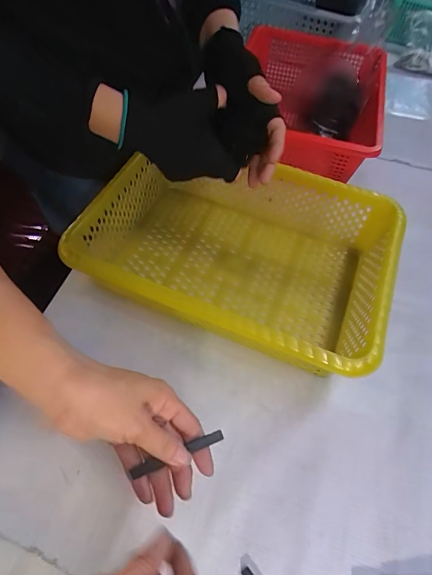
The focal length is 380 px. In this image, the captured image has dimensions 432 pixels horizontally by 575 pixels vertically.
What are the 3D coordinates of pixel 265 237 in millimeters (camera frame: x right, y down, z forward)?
(70, -71, 537)

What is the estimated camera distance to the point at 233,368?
0.429m

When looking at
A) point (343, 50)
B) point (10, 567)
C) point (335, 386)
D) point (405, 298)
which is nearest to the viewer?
point (10, 567)

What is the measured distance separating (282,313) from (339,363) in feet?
0.437

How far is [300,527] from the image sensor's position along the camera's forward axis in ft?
1.155

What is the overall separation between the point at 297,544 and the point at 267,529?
29 millimetres

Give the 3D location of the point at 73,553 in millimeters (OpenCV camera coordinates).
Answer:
(-124, 233, 331)

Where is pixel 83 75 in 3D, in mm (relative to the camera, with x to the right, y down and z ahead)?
(-129, -207, 369)

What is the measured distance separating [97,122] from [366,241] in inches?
14.21

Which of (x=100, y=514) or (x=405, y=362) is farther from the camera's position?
(x=405, y=362)

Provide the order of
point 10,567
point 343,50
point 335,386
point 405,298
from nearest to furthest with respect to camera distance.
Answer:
point 10,567 → point 335,386 → point 405,298 → point 343,50

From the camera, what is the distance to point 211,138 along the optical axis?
39.2 cm

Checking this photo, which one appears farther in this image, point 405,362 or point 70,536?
point 405,362

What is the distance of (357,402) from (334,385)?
2.9cm

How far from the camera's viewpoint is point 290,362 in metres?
0.428

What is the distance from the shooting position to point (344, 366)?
0.348 m

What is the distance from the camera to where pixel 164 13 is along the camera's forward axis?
434mm

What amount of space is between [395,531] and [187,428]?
22.7cm

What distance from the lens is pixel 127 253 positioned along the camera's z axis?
50.8 centimetres

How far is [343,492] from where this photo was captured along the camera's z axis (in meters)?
0.368

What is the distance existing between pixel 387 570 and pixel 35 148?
0.592m

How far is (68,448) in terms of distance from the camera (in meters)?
0.374

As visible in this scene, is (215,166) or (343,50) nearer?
(215,166)
